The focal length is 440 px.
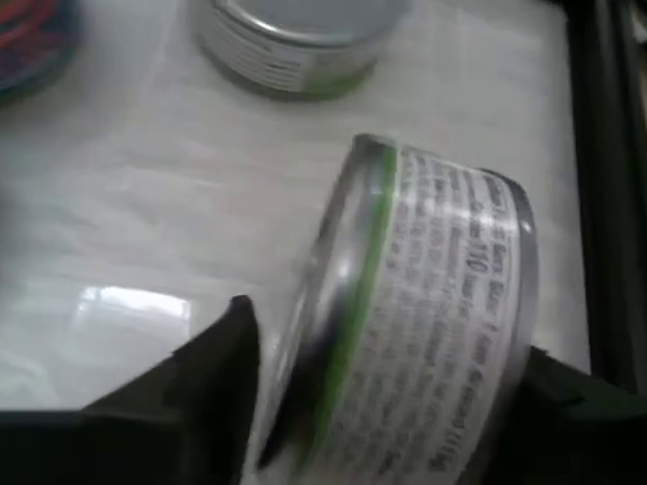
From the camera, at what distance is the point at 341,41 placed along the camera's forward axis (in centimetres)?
15.1

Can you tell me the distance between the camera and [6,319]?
0.437 feet

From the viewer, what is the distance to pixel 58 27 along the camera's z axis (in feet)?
0.449

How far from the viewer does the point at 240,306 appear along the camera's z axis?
0.104m

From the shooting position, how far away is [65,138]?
0.157 meters

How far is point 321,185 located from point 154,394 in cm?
12.1

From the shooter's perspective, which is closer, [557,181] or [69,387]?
[69,387]

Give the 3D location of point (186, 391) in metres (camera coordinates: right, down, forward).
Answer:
(-0.020, 0.022, 0.064)

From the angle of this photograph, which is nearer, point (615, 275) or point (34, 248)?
point (34, 248)

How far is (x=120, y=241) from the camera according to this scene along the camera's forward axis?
14.9cm

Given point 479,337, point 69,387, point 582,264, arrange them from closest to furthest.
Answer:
point 479,337, point 69,387, point 582,264

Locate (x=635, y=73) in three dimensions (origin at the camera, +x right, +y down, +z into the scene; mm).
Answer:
(137, -75, 198)

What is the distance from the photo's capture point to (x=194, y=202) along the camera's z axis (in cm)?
15.9

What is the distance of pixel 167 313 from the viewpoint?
14.4 cm

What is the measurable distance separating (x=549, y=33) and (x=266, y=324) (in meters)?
0.205

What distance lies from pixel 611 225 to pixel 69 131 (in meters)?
0.207

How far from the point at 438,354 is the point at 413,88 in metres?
0.161
